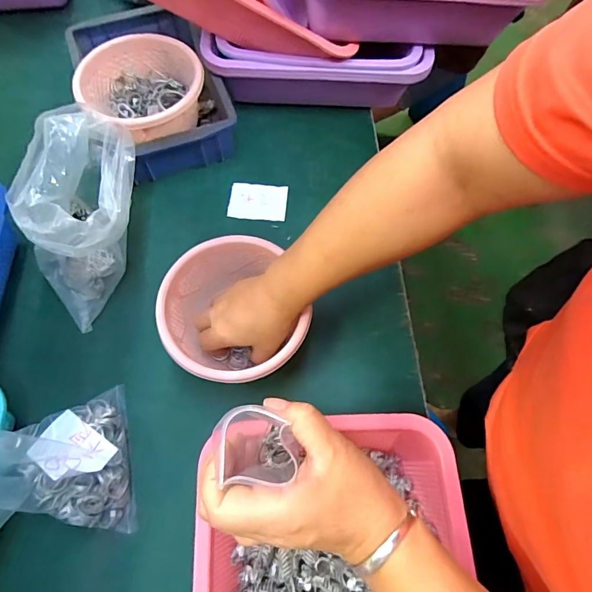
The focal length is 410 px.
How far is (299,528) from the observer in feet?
0.726

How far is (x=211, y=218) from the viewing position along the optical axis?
54.7 centimetres

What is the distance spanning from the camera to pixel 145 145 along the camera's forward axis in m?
0.499

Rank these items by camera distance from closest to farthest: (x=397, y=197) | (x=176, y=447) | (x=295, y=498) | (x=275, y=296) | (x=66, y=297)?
(x=295, y=498) < (x=397, y=197) < (x=275, y=296) < (x=176, y=447) < (x=66, y=297)

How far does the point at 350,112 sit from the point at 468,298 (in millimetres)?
831

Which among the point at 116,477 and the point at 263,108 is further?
the point at 263,108

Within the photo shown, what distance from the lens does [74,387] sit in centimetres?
46.3

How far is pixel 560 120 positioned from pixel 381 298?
1.045 ft

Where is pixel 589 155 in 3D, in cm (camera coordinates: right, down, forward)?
(14.0, -6.7, 19.6)

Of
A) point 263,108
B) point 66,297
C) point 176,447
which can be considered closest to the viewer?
point 176,447

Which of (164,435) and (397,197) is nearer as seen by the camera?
(397,197)

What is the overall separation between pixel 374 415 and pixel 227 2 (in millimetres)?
476

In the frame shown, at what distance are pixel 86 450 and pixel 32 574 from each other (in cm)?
11.8

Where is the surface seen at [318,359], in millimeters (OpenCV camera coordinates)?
(27, 74, 480)

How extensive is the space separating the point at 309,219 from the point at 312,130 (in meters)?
0.148

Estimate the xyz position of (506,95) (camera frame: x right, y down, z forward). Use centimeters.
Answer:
(11.0, -10.5, 21.4)

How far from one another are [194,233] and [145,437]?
25.6 cm

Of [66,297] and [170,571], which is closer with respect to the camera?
[170,571]

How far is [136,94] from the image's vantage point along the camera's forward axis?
1.781ft

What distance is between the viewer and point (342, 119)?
61.0 cm

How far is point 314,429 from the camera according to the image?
242 millimetres

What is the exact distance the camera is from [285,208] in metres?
0.550

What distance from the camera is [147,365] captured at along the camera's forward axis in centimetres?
47.5
